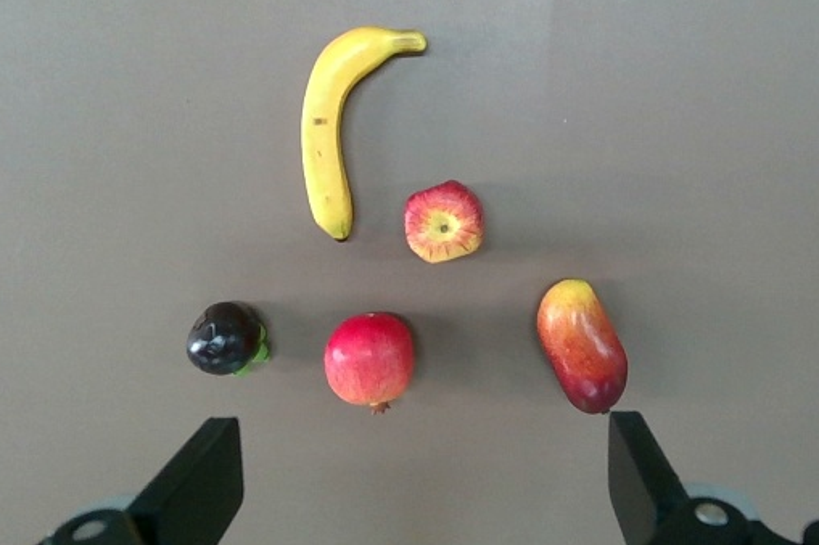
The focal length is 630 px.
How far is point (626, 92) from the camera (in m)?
0.537
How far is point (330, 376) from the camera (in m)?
0.524
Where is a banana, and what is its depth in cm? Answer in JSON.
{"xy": [361, 49], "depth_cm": 51.0}
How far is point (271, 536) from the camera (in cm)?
61.3
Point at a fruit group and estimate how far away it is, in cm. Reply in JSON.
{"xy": [580, 340], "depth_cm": 51.4}
